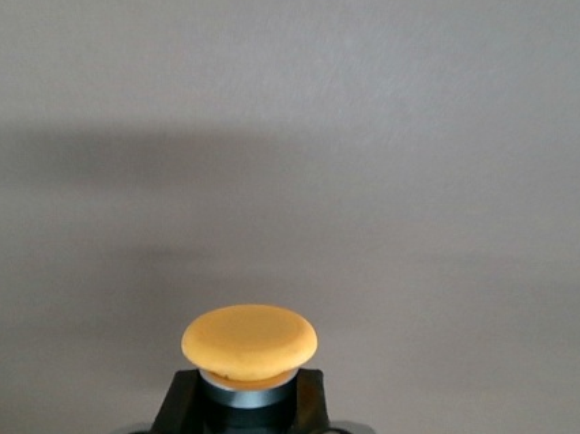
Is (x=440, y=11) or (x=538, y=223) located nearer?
(x=440, y=11)

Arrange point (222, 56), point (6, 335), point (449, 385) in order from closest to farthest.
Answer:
1. point (222, 56)
2. point (6, 335)
3. point (449, 385)

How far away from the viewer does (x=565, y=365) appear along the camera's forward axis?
31.6cm

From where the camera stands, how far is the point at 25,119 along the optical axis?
267 millimetres

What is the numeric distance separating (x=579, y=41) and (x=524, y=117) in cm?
4.8

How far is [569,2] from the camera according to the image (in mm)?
274

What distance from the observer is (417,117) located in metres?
0.281

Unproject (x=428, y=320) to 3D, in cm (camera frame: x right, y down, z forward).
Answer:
(7.9, 5.9, 30.4)

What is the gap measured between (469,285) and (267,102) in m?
0.153

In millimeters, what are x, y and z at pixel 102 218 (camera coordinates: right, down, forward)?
(-100, 1, 280)

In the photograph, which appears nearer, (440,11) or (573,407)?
(440,11)

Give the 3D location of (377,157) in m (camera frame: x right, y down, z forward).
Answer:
(0.047, -0.032, 0.284)

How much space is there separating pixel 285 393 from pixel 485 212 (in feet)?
0.620

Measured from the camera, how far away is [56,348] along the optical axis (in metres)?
0.292

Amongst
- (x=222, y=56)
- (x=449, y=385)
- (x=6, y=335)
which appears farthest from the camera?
(x=449, y=385)

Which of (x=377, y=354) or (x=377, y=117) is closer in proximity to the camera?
(x=377, y=117)

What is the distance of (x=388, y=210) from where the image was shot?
0.950 feet

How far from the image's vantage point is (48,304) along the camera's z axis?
0.942 feet

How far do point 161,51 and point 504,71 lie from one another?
0.180 m

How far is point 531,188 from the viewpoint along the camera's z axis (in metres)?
0.293

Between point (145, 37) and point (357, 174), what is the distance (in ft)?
0.429

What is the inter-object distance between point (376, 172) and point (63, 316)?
0.189 m

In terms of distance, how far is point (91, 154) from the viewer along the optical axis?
10.75 inches
